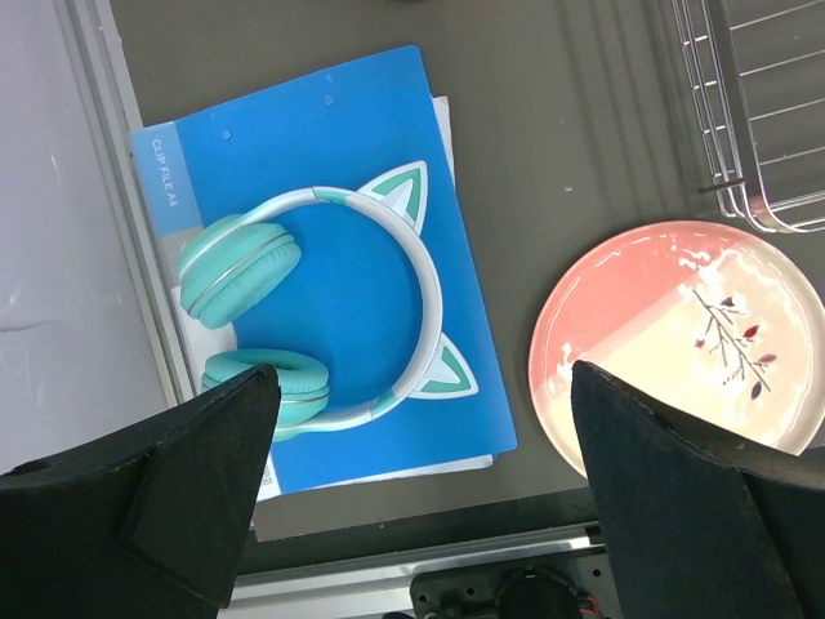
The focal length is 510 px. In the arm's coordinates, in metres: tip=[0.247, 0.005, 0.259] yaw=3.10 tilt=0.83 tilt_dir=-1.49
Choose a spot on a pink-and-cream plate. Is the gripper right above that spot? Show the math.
Pink-and-cream plate: at (694, 310)
Spot straight below the gripper: (468, 319)
Gap right in the image ≈ 0.163 m
Gap up in the image ≈ 0.008 m
Image right, in the arm's axes = (cos(yaw), sin(yaw)) = (cos(3.10), sin(3.10)) = (-0.999, 0.042)
Image up, in the arm's axes = (-sin(yaw), cos(yaw)) = (-0.042, -0.999)
Move = gap right × image right + gap up × image up = 0.163 × (-0.999, 0.042) + 0.008 × (-0.042, -0.999) = (-0.163, -0.001) m
Target = tip + move = (0.247, 0.005) + (-0.163, -0.001) = (0.084, 0.004) m
Distance to move = √((-0.163)² + (-0.001)²) = 0.163 m
Lined up (within 0.02 m)? 0.163 ≥ 0.02, so no
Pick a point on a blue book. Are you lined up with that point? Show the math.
Blue book: at (339, 125)
Spot straight below the gripper: (468, 319)
Gap right in the image ≈ -0.095 m
Gap up in the image ≈ 0.147 m
Image right, in the arm's axes = (cos(yaw), sin(yaw)) = (cos(3.10), sin(3.10)) = (-0.999, 0.042)
Image up, in the arm's axes = (-sin(yaw), cos(yaw)) = (-0.042, -0.999)
Move = gap right × image right + gap up × image up = -0.095 × (-0.999, 0.042) + 0.147 × (-0.042, -0.999) = (0.089, -0.151) m
Target = tip + move = (0.247, 0.005) + (0.089, -0.151) = (0.336, -0.146) m
Distance to move = √(0.089² + (-0.151)²) = 0.175 m
Lined up (within 0.02 m)? 0.175 ≥ 0.02, so no
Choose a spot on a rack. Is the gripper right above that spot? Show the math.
Rack: at (754, 54)
Spot straight below the gripper: (468, 319)
Gap right in the image ≈ 0.199 m
Gap up in the image ≈ 0.184 m
Image right, in the arm's axes = (cos(yaw), sin(yaw)) = (cos(3.10), sin(3.10)) = (-0.999, 0.042)
Image up, in the arm's axes = (-sin(yaw), cos(yaw)) = (-0.042, -0.999)
Move = gap right × image right + gap up × image up = 0.199 × (-0.999, 0.042) + 0.184 × (-0.042, -0.999) = (-0.207, -0.175) m
Target = tip + move = (0.247, 0.005) + (-0.207, -0.175) = (0.040, -0.170) m
Distance to move = √((-0.207)² + (-0.175)²) = 0.271 m
Lined up (within 0.02 m)? 0.271 ≥ 0.02, so no
